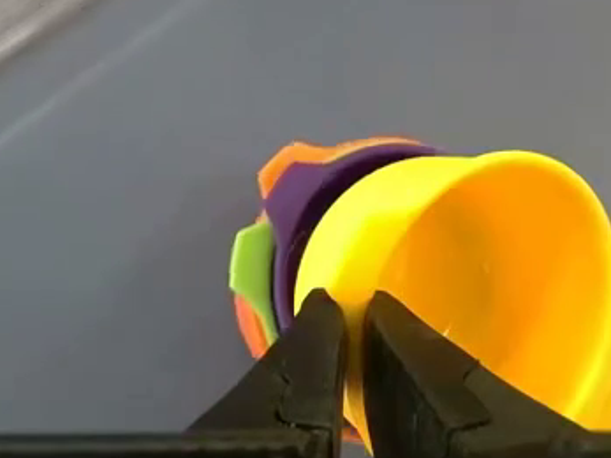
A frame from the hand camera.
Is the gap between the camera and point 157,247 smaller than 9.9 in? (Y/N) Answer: Y.
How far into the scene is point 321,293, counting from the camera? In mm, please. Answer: 105
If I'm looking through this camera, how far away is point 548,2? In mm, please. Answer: 252
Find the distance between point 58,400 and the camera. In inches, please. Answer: 7.0
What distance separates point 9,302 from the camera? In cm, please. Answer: 17.6
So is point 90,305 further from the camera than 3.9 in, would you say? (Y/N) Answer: Y.
